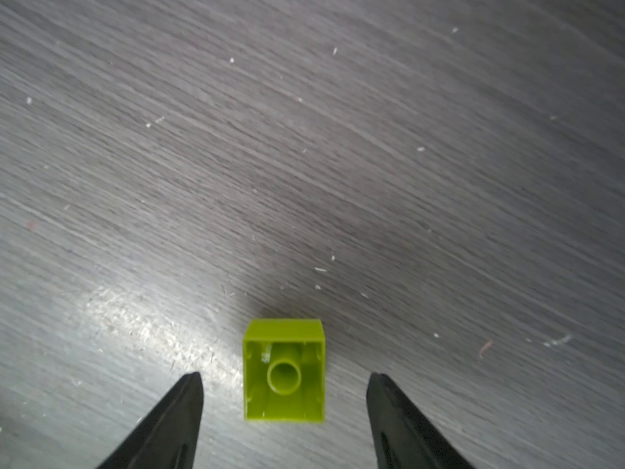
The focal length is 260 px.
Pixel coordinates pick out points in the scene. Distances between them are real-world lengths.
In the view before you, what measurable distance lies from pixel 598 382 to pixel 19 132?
285 mm

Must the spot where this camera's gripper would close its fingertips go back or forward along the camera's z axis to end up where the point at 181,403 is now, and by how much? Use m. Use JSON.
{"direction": "back", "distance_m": 0.024}

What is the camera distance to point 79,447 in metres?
0.121

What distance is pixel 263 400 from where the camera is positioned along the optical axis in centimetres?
10.3

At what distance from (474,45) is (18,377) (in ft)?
0.838

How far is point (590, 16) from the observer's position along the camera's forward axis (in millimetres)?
119

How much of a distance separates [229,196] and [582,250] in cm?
15.8

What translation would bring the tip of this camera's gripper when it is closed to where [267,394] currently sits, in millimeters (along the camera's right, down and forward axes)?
(-11, 8, 9)

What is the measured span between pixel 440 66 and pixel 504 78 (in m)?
0.027

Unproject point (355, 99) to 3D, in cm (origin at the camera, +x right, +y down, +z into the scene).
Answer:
(1.8, -5.5, 11.6)

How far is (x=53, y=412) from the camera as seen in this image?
0.392ft

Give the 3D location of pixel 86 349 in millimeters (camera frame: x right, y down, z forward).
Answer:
(-110, 52, 118)

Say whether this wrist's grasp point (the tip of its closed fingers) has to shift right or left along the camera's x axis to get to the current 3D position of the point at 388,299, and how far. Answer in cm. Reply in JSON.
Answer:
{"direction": "right", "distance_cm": 4.1}

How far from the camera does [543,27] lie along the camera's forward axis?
0.119m

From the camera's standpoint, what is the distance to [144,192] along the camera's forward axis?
114mm

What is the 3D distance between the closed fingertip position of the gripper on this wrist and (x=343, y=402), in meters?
0.044

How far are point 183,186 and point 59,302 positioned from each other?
81 millimetres

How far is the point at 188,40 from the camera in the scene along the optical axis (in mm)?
111

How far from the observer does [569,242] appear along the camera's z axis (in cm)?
12.5

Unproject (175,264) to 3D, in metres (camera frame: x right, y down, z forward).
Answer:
(-0.064, 0.013, 0.117)

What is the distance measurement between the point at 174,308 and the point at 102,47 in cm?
11.4

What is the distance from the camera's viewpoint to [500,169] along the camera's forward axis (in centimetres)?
12.2
